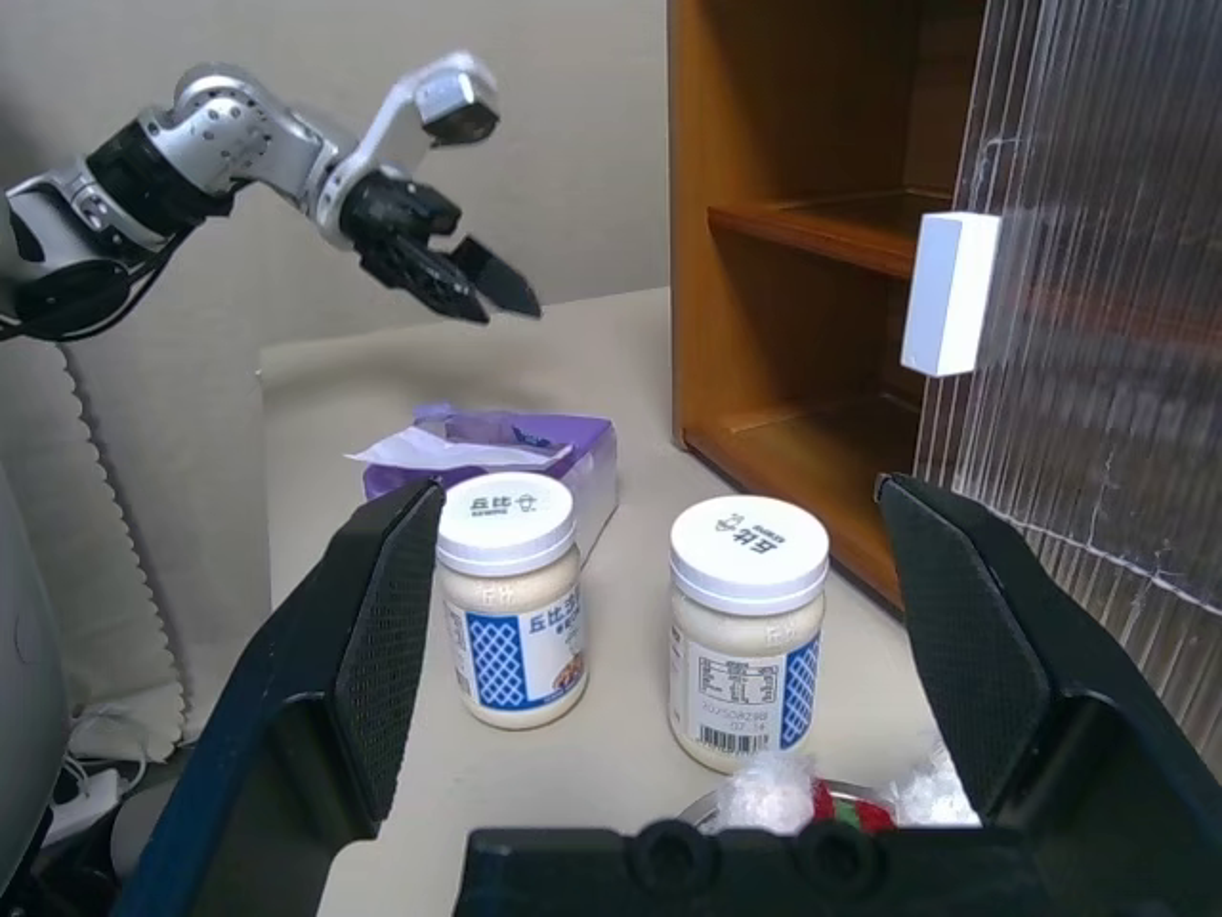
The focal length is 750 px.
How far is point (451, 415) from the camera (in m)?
0.434
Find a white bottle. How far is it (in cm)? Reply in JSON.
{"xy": [749, 554], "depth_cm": 24.7}
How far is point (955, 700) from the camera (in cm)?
8.4
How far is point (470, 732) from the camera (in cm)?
29.3
